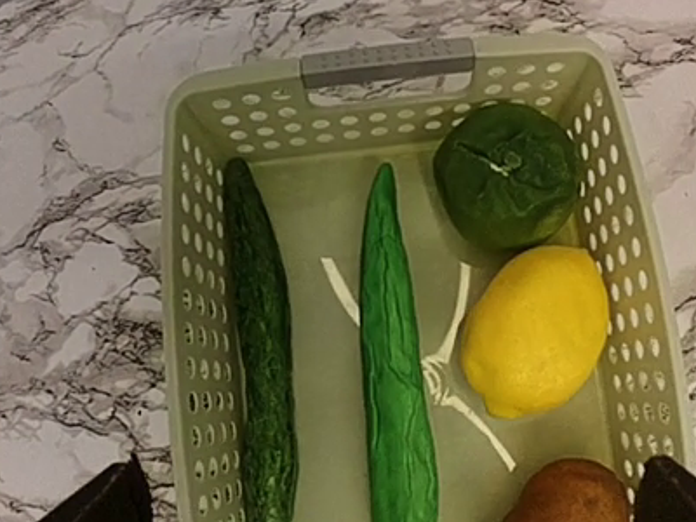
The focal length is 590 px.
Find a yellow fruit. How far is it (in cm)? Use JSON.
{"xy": [535, 340], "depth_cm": 24.5}
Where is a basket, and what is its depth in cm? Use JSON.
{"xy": [314, 122], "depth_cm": 29.9}
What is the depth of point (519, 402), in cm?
24.7
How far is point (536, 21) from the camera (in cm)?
36.2
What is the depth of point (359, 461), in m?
0.280
